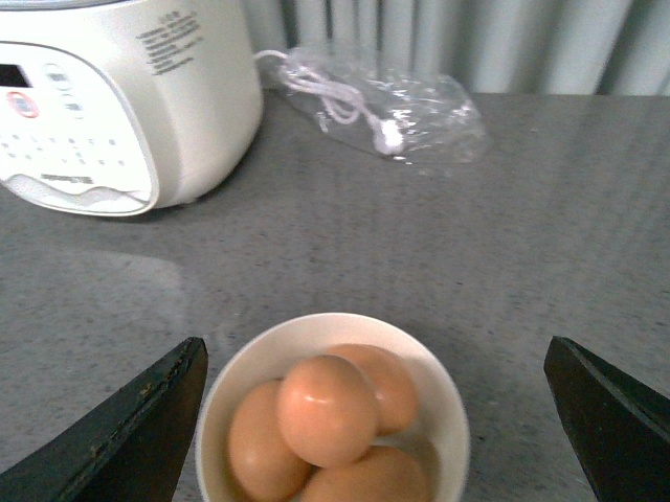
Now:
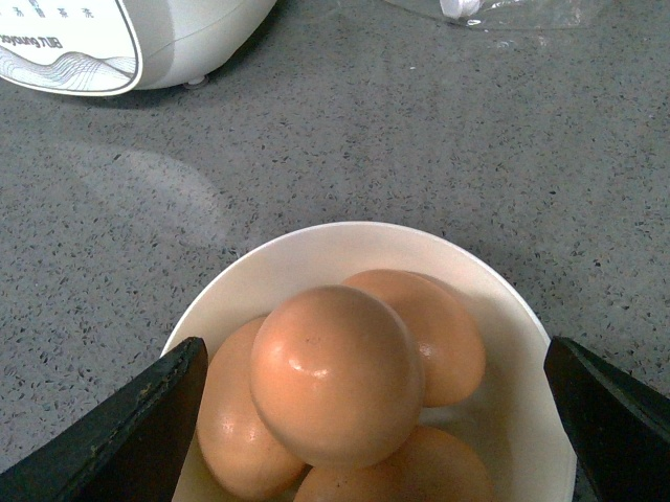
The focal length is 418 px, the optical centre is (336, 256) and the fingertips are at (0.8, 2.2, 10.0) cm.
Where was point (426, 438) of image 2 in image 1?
[382, 451]
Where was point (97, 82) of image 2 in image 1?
[116, 206]
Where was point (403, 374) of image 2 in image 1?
[369, 407]
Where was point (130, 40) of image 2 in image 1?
[150, 179]
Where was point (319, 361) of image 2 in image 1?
[324, 394]
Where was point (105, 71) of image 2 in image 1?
[124, 199]
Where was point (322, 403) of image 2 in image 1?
[326, 418]
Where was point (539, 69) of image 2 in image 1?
[446, 193]
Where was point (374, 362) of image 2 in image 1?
[353, 395]
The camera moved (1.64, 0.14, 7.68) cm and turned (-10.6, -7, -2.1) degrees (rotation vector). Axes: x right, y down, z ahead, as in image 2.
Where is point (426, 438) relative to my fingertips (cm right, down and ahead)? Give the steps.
Match in image 1: (382, 451)
Lens distortion: small
Without the rotation = (382, 451) rotated by (10.6, 7, 2.1) degrees = (424, 368)
Shift in y = 368 - 438 = -70 px
Pixels from centre = 368 - 256 = 112 px
Depth = (focal length * move down - pixels from centre * move ahead) / shift = (418 * 0.14 - 112 * 7.68) / (-70) = (58.52 - 860.16) / (-70) = -801.64 / (-70) = 11.5 cm
Right of the camera = (x - centre x) * depth / focal length = (426 - 336) * 11.5 / 418 = 2.5 cm
Down from the camera = (y - centre y) * depth / focal length = (438 - 256) * 11.5 / 418 = 5.0 cm
Offset = (right, down, depth) - fingertips = (2.5, 5.0, 11.5) - (0.8, 2.2, 10.0) = (1.7, 2.8, 1.5) cm
Is that point where the fingertips would close? no
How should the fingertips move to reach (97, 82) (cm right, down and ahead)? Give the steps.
Match in image 1: (116, 206)
Lens distortion: small
Without the rotation = (116, 206) rotated by (10.6, 7, 2.1) degrees = (174, 123)
Shift in x = 174 - 97 = 77 px
Pixels from centre = 174 - 336 = -162 px
Depth = (focal length * move right - pixels from centre * move ahead) / shift = (418 * 1.64 - (-162) * 7.68) / 77 = (685.52 - (-1244.16)) / 77 = 1929.68 / 77 = 25.1 cm
Right of the camera ~ -14.5 cm
Down from the camera ~ -10.6 cm
Offset = (right, down, depth) - fingertips = (-14.5, -10.6, 25.1) - (0.8, 2.2, 10.0) = (-15.3, -12.8, 15.1) cm
Is that point where the fingertips would close? no
